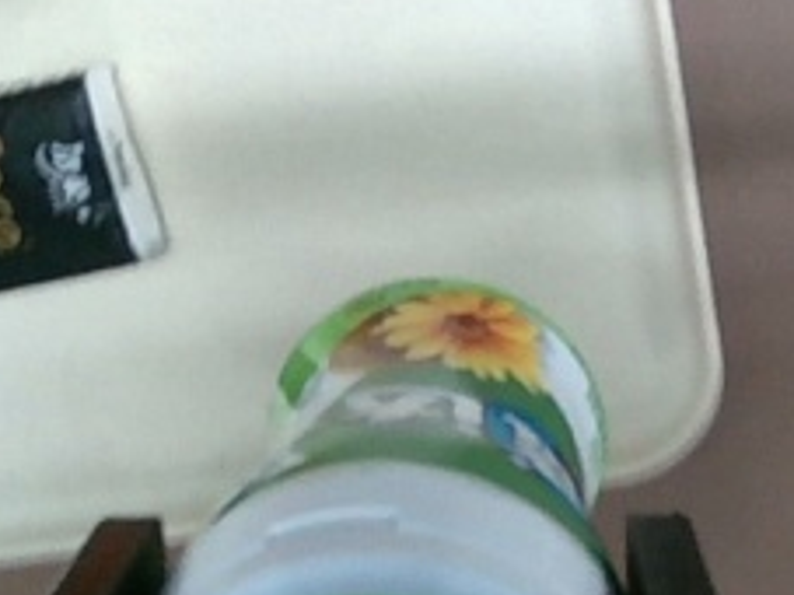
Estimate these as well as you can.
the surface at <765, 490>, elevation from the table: 0 mm
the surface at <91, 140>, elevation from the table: 31 mm
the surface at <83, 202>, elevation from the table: 31 mm
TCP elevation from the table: 229 mm
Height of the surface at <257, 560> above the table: 252 mm
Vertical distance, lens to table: 367 mm
